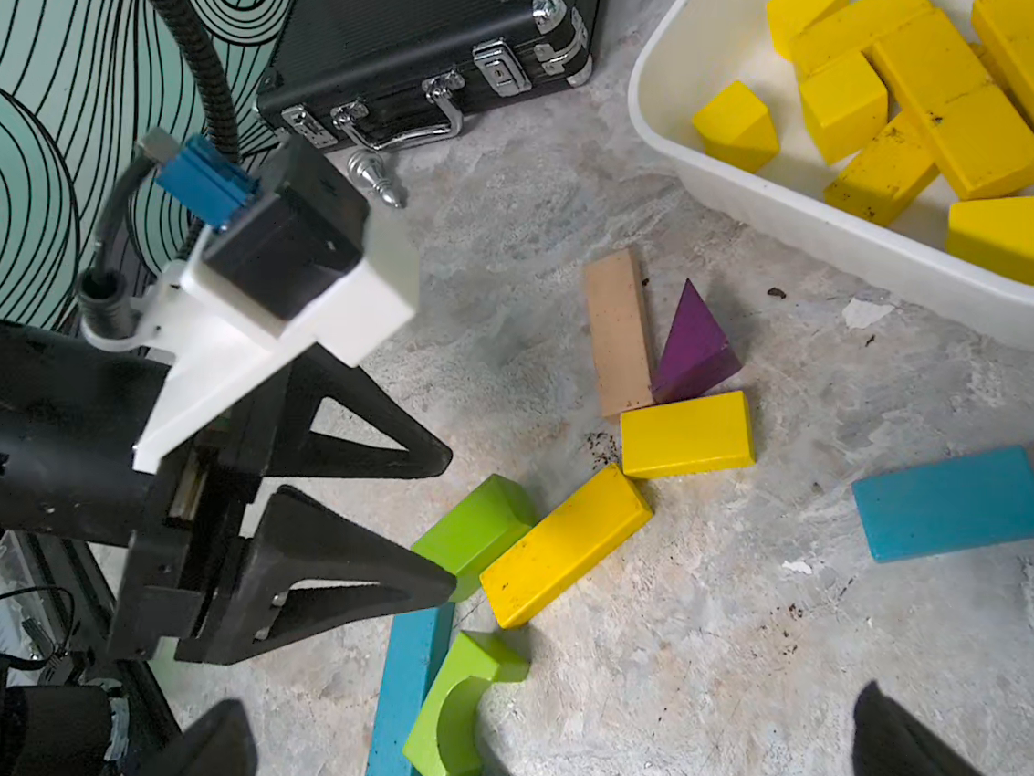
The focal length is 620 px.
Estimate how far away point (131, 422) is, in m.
0.181
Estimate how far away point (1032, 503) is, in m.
0.221
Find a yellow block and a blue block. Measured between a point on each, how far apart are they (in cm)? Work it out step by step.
Yellow block: at (604, 513), depth ≈ 29.5 cm
Blue block: at (969, 501), depth ≈ 23.0 cm
Gap across the image ≈ 13.0 cm
Depth gap = 29.5 − 23.0 = 6.5 cm
Straight-line distance = √(gap across the image² + depth gap²) = √(13.0² + 6.5²) = 14.5 cm
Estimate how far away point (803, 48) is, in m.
0.312
